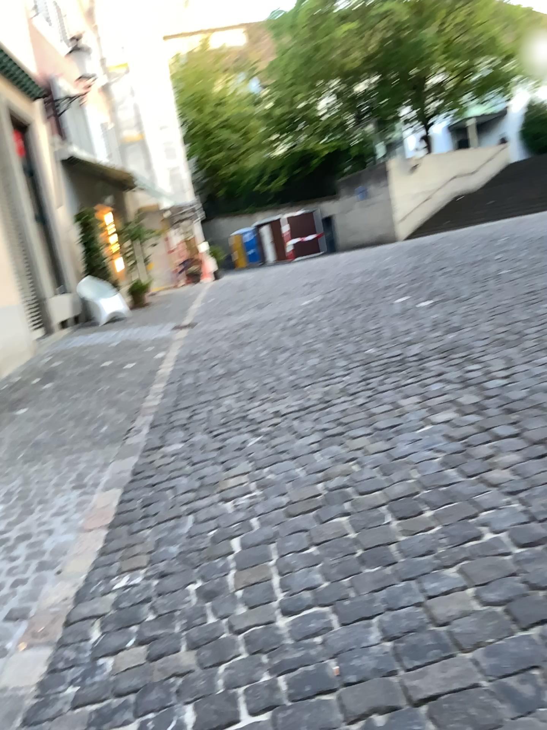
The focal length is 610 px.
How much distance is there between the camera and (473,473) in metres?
2.59

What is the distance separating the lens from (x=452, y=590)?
1901 mm

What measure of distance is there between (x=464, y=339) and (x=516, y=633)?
308 centimetres

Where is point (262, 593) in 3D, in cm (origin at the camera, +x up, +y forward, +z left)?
(-82, 212, 4)

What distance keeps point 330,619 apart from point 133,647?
0.66 meters

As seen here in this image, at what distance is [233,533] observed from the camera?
257cm

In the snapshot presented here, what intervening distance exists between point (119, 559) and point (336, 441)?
1.26 metres

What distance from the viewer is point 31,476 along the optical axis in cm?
370

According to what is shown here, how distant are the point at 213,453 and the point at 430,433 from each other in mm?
1229

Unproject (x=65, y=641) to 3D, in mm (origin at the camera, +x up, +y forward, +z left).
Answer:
(-996, 2129, 724)

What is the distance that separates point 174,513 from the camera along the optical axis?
2.88 metres

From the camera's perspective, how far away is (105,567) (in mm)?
2545

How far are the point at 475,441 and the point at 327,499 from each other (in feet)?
2.53

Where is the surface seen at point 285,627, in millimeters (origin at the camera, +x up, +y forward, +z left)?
(-854, 1923, -40)

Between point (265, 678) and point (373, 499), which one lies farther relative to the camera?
point (373, 499)

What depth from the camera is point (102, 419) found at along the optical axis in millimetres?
4629

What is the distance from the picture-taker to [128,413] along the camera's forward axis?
4680 millimetres

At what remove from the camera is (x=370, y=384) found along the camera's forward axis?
4043mm

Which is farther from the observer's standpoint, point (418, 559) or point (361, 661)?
point (418, 559)

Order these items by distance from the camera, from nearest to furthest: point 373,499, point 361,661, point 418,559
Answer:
point 361,661, point 418,559, point 373,499

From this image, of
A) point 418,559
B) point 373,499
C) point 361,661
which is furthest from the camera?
point 373,499

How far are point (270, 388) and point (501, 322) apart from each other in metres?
1.86
